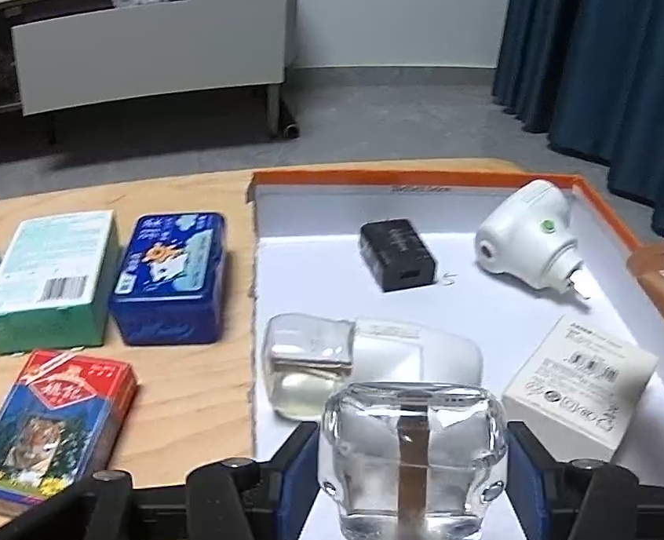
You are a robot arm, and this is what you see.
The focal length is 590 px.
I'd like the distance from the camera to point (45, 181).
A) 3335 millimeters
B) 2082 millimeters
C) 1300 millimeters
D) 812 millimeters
C)
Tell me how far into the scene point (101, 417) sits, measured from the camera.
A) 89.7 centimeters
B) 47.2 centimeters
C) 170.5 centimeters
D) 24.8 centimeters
D)
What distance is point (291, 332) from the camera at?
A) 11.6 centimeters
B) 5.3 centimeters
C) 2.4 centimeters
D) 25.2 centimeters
D)
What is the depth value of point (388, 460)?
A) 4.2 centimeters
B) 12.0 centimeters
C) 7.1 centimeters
B)
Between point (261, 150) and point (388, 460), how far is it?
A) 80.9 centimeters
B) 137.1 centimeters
B)
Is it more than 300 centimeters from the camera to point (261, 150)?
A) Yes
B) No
B)
